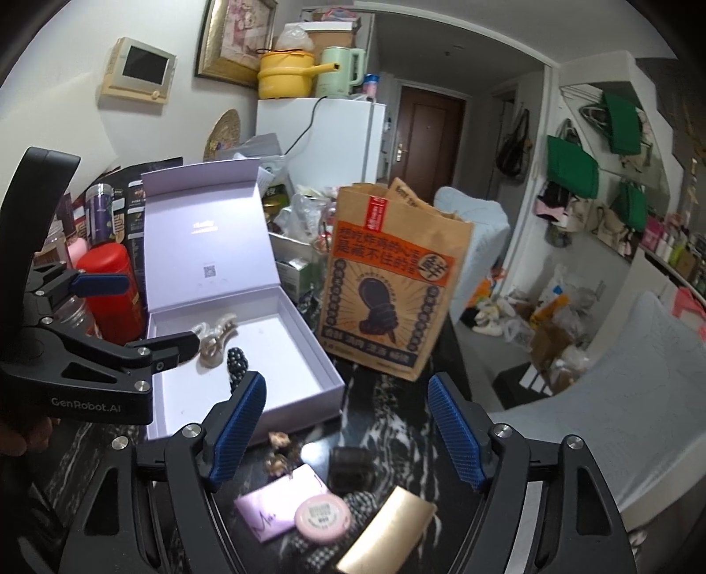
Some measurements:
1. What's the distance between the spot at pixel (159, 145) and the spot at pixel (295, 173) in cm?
56.7 cm
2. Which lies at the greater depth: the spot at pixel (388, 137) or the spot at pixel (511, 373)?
the spot at pixel (388, 137)
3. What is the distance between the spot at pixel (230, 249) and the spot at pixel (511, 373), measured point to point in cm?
138.8 cm
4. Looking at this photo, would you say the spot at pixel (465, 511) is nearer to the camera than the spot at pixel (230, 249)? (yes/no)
yes
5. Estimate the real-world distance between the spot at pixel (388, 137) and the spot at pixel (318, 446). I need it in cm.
376.3 cm
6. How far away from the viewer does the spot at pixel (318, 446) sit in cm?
27.6 cm
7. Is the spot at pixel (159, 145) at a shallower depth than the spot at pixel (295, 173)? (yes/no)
yes
